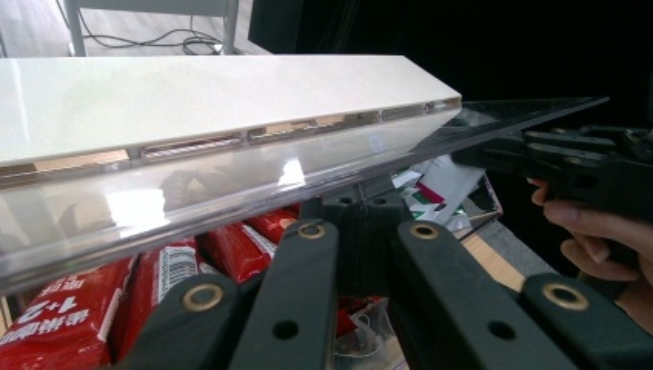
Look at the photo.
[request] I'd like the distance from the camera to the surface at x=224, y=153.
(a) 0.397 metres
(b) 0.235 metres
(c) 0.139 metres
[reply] (c) 0.139 metres
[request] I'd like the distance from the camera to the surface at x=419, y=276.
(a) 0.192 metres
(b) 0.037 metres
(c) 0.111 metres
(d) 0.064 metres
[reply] (d) 0.064 metres
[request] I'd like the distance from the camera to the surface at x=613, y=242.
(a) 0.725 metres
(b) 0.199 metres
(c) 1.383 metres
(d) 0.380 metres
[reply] (b) 0.199 metres
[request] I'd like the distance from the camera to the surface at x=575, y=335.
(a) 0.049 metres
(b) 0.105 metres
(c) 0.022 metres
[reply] (a) 0.049 metres
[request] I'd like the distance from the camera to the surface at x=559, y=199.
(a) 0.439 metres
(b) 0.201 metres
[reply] (b) 0.201 metres
